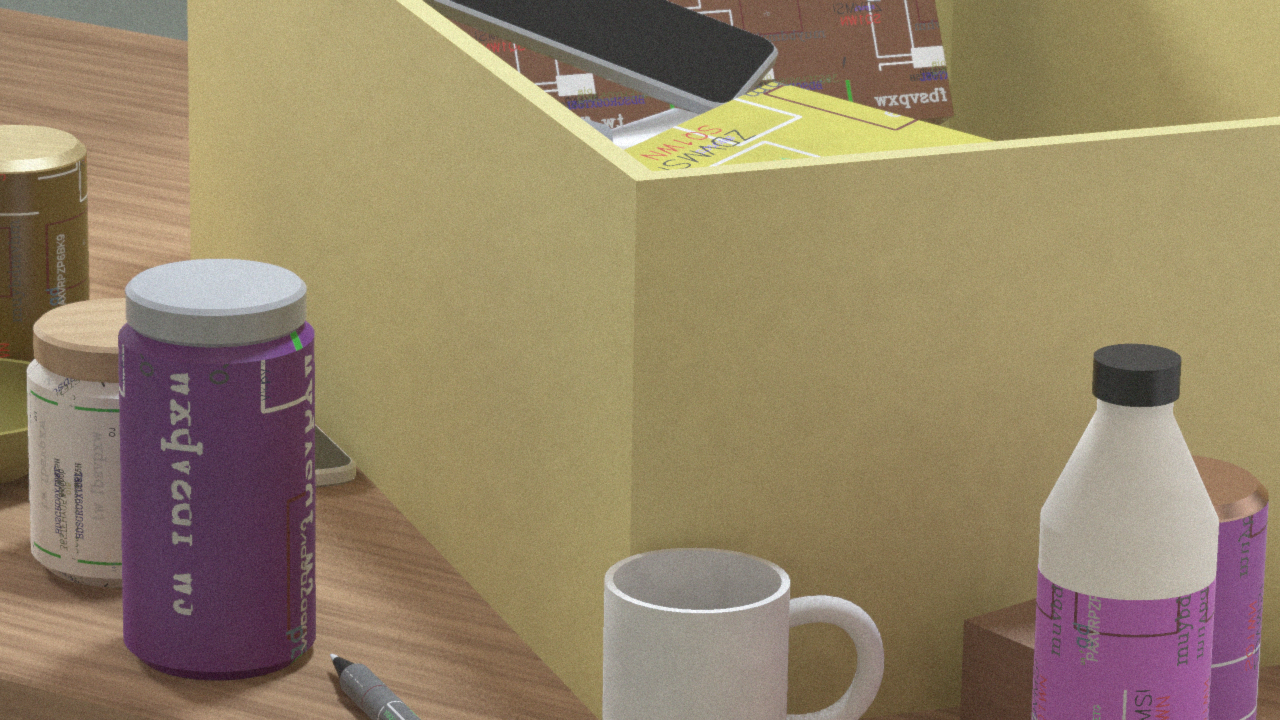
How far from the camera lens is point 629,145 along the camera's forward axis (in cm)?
209.4

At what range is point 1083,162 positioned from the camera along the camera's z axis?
185.5 cm

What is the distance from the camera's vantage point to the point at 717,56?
7.084 ft

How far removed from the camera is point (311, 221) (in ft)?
7.180

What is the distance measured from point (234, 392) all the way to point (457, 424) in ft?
0.530

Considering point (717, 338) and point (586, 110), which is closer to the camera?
point (717, 338)

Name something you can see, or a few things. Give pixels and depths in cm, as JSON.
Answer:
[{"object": "mug", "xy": [717, 639], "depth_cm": 178.0}, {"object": "jar", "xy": [217, 469], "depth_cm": 188.6}]

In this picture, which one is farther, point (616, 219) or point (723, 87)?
point (723, 87)

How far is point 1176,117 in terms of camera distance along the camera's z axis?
2.258m

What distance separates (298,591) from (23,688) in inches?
4.40

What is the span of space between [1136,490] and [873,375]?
0.182 m

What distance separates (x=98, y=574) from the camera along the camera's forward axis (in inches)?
78.96

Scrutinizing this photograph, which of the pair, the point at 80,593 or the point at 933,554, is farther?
the point at 80,593

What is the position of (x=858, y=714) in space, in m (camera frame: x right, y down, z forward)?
(0.080, 0.130, 1.831)

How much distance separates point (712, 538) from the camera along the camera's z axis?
184.7 cm

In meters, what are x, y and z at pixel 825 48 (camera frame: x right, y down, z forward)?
(0.087, -0.146, 2.336)

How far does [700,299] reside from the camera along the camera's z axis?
181.6 centimetres

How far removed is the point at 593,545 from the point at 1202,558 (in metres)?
0.270
